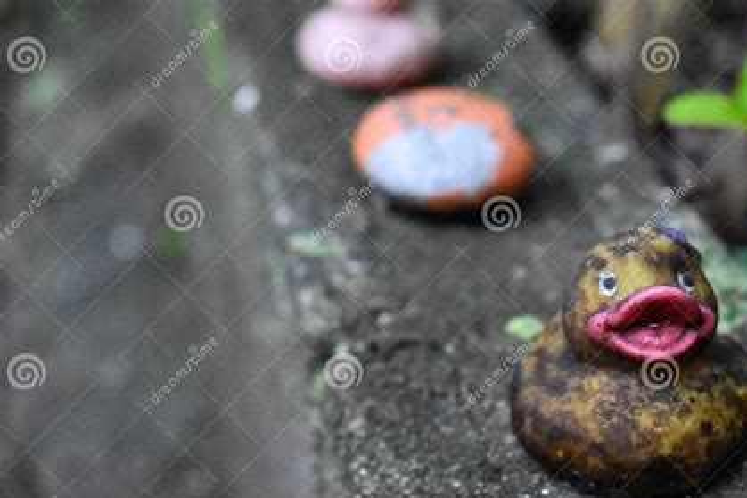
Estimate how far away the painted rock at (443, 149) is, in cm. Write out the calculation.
Edge pixels: (351, 150), (535, 152)
Real size ≈ 6.8 cm
Apparent size = sqrt((535 - 351)^2 + (152 - 150)^2) = 184 px
Focal length ≈ 2230 px
Depth = focal length * real size / apparent size = 2230 * 6.8 / 184 = 82.4 cm
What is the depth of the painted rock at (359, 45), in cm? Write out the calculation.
Edge pixels: (294, 42), (439, 50)
Real size ≈ 5.8 cm
Apparent size = sqrt((439 - 294)^2 + (50 - 42)^2) = 145 px
Depth = focal length * real size / apparent size = 2230 * 5.8 / 145 = 89.2 cm
